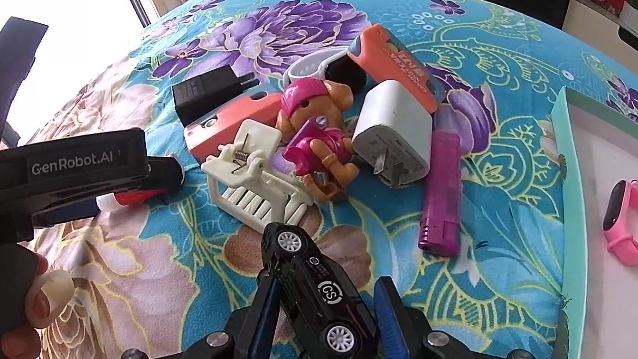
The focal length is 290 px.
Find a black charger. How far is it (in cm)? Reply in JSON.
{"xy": [211, 92], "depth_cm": 18.3}
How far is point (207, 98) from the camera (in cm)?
18.3
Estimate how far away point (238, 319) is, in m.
0.090
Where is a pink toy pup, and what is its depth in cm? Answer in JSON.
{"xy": [316, 131], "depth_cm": 14.0}
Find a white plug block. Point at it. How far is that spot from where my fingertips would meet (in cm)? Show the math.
Where the fingertips would meet: pixel (326, 290), depth ≈ 12.9 cm
White plug block: pixel (397, 135), depth ≈ 13.2 cm
Forward = object depth - fingertip depth = 13.2 - 12.9 = 0.3 cm
Right of the fingertips ≈ 3.4 cm
Down from the fingertips ≈ -7.2 cm
Distance = sqrt(forward^2 + right^2 + down^2) = sqrt(0.3^2 + 3.4^2 + (-7.2)^2) = 8.0 cm
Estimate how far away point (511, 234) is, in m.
0.133
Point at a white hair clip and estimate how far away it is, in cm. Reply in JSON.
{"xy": [254, 178], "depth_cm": 12.1}
